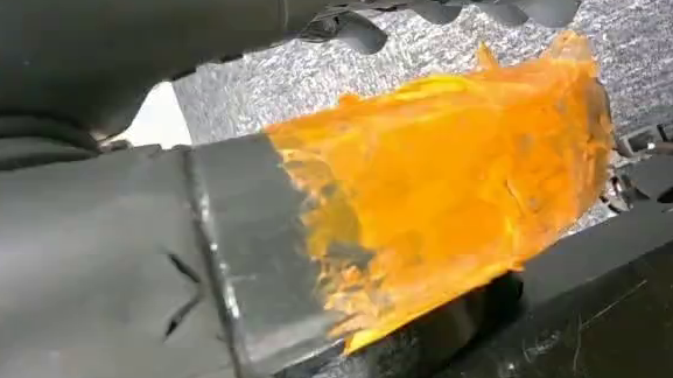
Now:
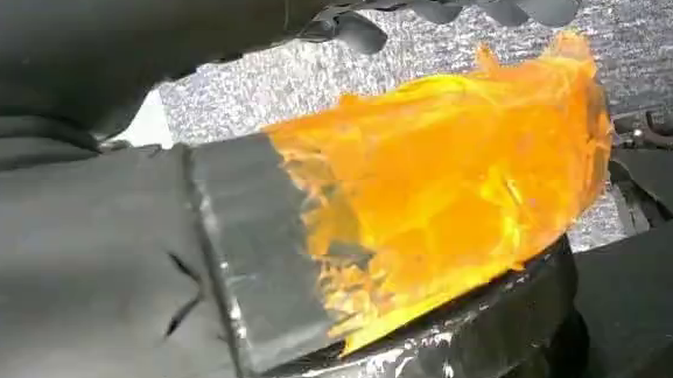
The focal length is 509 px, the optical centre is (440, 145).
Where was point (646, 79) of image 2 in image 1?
[653, 95]
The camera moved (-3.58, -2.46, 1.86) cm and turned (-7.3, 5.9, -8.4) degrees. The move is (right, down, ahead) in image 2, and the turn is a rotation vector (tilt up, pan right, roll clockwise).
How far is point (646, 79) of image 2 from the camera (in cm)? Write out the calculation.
Match in image 1: (653, 95)
Lens distortion: small
With the camera's turn undone = (653, 95) rotated by (7.3, -5.9, 8.4) degrees = (606, 59)
Disparity in x = 606 - 646 = -40 px
Pixels from centre = 606 - 440 = 166 px
Depth = (focal length * move right - pixels from centre * move ahead) / disparity = (509 * (-3.58) - 166 * 1.86) / (-40) = (-1822.22 - 308.76) / (-40) = -2130.98 / (-40) = 53.3 cm
